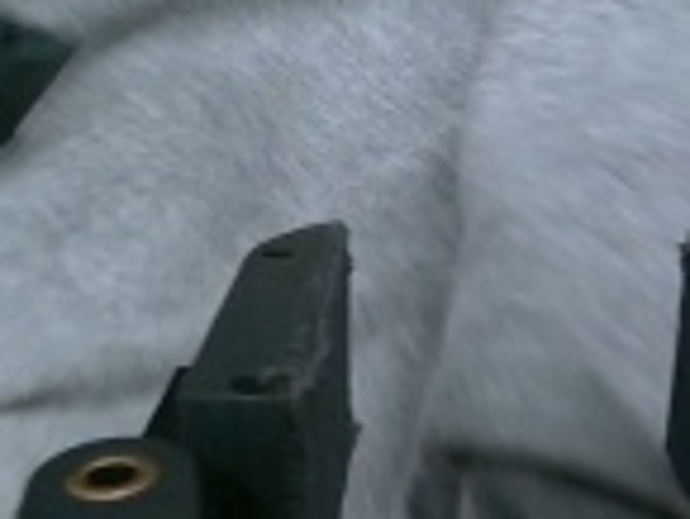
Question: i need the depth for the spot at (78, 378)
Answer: Approximately 17cm

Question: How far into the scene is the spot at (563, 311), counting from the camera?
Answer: Approximately 14cm

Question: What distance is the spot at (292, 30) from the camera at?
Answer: Approximately 20cm

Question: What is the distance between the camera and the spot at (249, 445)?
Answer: Approximately 8cm

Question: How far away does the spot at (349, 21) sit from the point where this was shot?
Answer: Approximately 20cm

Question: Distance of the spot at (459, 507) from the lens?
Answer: Approximately 14cm

